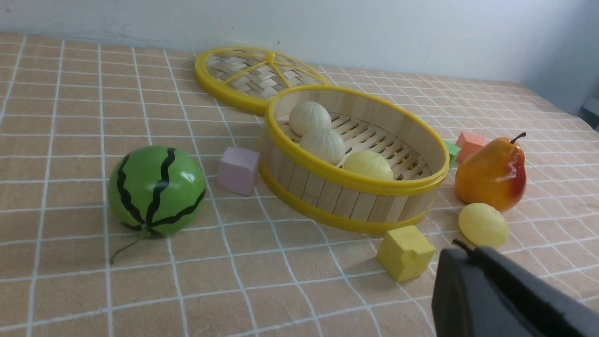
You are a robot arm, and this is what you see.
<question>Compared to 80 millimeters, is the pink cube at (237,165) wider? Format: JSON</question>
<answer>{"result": false}</answer>
